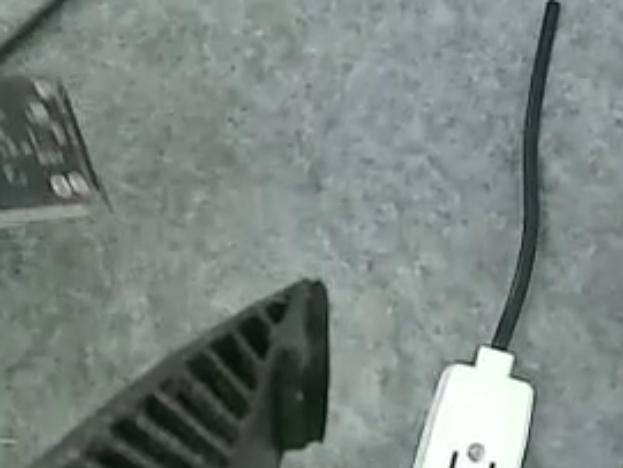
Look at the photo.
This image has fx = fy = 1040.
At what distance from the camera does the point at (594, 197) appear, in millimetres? Roughly 367 millimetres from the viewpoint.
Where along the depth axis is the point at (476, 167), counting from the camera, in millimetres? Roughly 365 millimetres from the viewpoint.
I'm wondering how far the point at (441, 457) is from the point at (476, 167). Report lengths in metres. Approximately 0.102 metres.
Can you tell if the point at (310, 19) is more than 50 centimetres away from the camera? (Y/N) N
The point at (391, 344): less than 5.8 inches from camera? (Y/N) N
